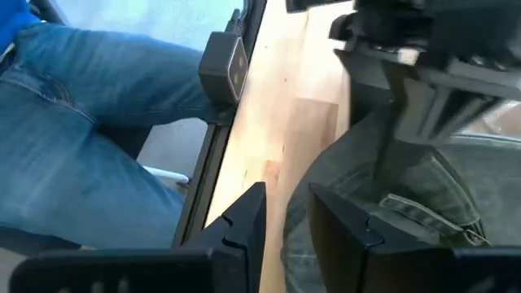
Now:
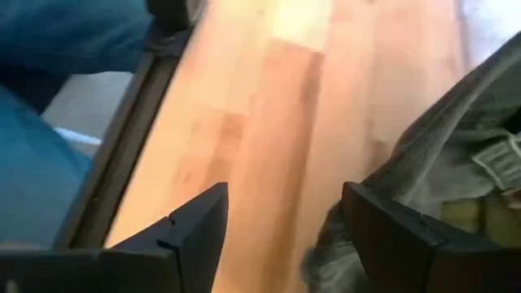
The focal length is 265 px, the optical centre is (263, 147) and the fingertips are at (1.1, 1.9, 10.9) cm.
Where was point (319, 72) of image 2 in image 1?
[335, 117]
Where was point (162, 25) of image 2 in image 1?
[217, 105]
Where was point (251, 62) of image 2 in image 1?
[282, 119]
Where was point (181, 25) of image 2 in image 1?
[230, 103]
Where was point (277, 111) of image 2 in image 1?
[303, 154]
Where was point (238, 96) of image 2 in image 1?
[273, 147]
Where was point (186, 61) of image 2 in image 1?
[236, 127]
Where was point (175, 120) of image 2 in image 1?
[232, 170]
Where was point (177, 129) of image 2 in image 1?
[234, 176]
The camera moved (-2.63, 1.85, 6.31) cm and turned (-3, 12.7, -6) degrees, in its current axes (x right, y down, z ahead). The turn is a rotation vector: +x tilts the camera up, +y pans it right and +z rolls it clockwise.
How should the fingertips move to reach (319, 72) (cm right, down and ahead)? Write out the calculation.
Same point in image 1: (335, 117)
Lens distortion: small
Without the rotation = (335, 117) rotated by (3, -12.7, 6) degrees = (278, 109)
Parallax in x = 278 - 319 = -41 px
Pixels from centre = 278 - 263 = 15 px
Depth = (focal length * move right - pixels from centre * move ahead) / parallax = (265 * (-2.63) - 15 * 6.31) / (-41) = (-696.95 - 94.65) / (-41) = -791.6 / (-41) = 19.3 cm
Right of the camera = (x - centre x) * depth / focal length = (319 - 263) * 19.3 / 265 = 4.1 cm
Down from the camera = (y - centre y) * depth / focal length = (72 - 147) * 19.3 / 265 = -5.5 cm
Offset = (right, down, depth) - fingertips = (4.1, -5.5, 19.3) - (1.1, 1.9, 10.9) = (3.0, -7.4, 8.4) cm
If I closed now, would that point be between the fingertips? no
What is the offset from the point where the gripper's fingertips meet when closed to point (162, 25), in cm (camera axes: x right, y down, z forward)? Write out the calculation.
Same point in image 1: (217, 105)
Lens distortion: small
Without the rotation = (217, 105) rotated by (3, -12.7, 6) degrees = (158, 79)
Parallax in y = 79 - 25 = 54 px
Pixels from centre = 79 - 147 = -68 px
Depth = (focal length * move down - pixels from centre * move ahead) / parallax = (265 * 1.85 - (-68) * 6.31) / 54 = (490.25 - (-429.08)) / 54 = 919.33 / 54 = 17.0 cm
Right of the camera = (x - centre x) * depth / focal length = (162 - 263) * 17.0 / 265 = -6.5 cm
Down from the camera = (y - centre y) * depth / focal length = (25 - 147) * 17.0 / 265 = -7.8 cm
Offset = (right, down, depth) - fingertips = (-6.5, -7.8, 17.0) - (1.1, 1.9, 10.9) = (-7.6, -9.7, 6.1) cm
If I closed now, would that point be between the fingertips? no
